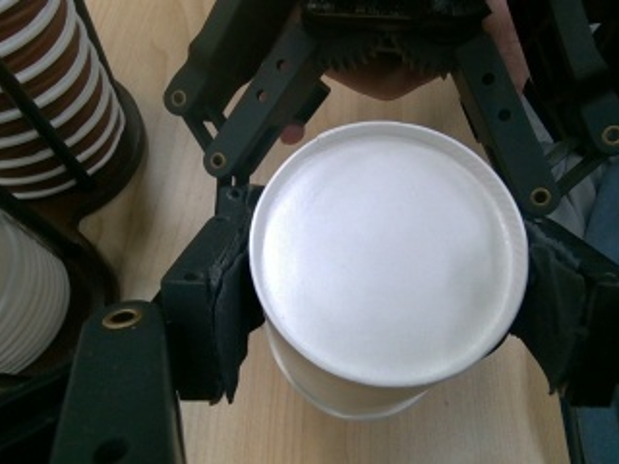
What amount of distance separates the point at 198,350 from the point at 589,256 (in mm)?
74

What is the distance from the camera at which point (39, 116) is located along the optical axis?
17.9cm

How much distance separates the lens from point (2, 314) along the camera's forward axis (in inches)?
6.50

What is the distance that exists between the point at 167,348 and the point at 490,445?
0.660ft

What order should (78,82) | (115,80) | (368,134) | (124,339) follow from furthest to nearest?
(115,80) → (78,82) → (368,134) → (124,339)

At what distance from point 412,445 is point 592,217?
0.583 feet

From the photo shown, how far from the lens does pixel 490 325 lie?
7.4cm

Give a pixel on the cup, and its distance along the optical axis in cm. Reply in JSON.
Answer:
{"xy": [389, 281], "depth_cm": 7.9}

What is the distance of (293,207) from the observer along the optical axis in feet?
0.280

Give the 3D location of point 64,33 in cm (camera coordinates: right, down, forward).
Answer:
(-10.2, -8.3, 18.0)

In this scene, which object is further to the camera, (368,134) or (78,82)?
(78,82)

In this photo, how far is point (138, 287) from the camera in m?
0.227

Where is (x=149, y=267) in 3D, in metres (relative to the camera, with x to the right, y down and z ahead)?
(-0.086, 0.019, 0.231)

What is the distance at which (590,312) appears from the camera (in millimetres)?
68

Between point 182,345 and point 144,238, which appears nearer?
point 182,345

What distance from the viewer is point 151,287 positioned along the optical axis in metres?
0.227

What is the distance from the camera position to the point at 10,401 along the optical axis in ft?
0.206

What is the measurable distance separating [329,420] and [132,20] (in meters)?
0.294
